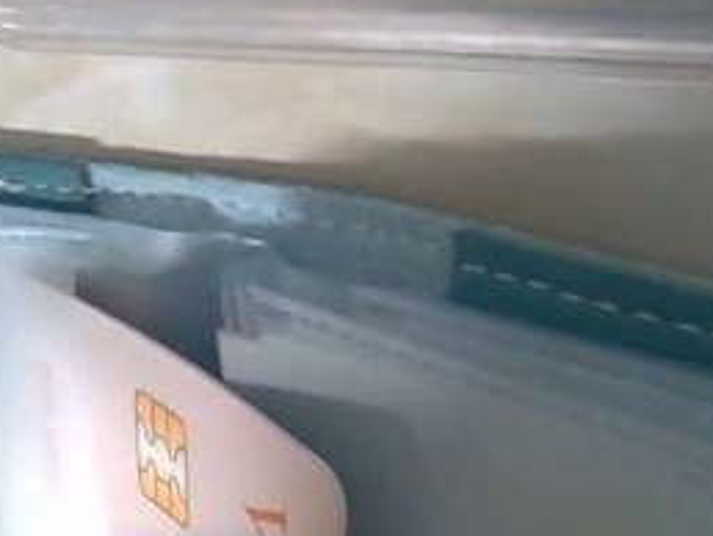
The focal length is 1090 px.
> Give me the depth of the spot at (122, 53).
105 millimeters
> Is the spot at (576, 136) or the spot at (62, 98) the nearer one?
the spot at (576, 136)
> How far back from the lens is the spot at (391, 473)?
98 millimeters
